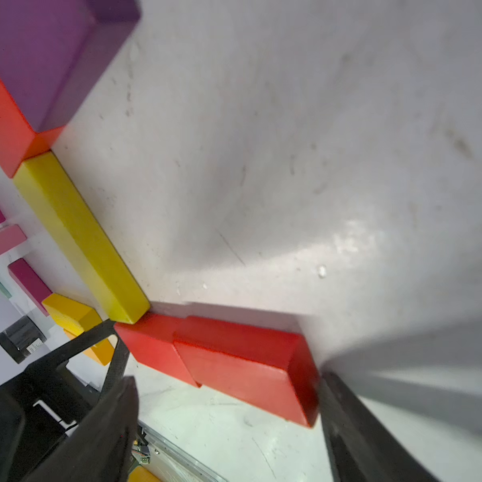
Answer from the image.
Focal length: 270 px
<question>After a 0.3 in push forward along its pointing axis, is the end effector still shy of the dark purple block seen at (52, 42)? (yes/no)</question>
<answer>yes</answer>
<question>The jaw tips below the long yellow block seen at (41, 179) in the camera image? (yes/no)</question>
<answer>yes</answer>
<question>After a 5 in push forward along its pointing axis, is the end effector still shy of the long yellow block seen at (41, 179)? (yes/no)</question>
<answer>no</answer>
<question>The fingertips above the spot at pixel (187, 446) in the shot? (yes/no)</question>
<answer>yes</answer>
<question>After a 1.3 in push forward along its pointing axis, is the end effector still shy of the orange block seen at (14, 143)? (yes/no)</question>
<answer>yes</answer>
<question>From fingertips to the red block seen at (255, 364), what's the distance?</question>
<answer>1.5 cm</answer>
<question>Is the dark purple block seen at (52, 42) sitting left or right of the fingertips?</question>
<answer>left</answer>
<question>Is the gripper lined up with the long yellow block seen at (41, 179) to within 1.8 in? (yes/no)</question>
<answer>no</answer>
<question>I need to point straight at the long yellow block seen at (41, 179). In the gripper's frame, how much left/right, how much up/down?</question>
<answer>left 8.5 cm, up 5.4 cm</answer>
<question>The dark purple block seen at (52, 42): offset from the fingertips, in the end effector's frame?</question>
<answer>left 4.5 cm, up 9.8 cm, forward 1.9 cm</answer>
